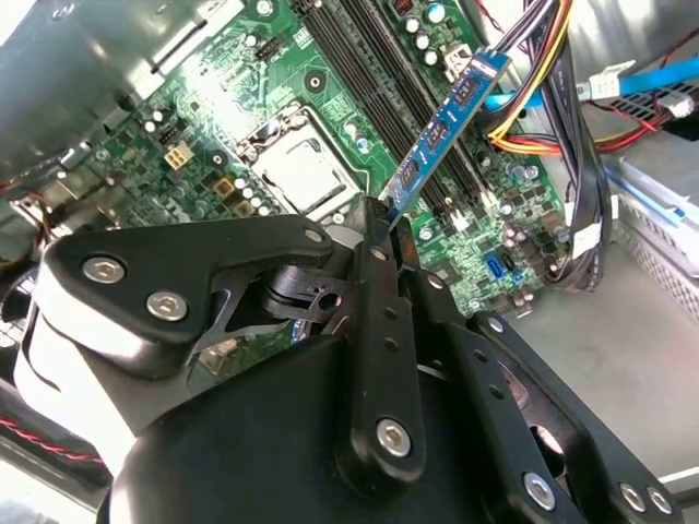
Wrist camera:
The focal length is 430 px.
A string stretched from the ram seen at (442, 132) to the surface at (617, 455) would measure 109 millimeters.
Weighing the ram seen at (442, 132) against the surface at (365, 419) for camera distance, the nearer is the surface at (365, 419).
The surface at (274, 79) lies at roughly 235 millimeters from the camera.
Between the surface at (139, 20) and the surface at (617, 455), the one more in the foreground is the surface at (617, 455).
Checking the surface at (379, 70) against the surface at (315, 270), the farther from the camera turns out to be the surface at (379, 70).
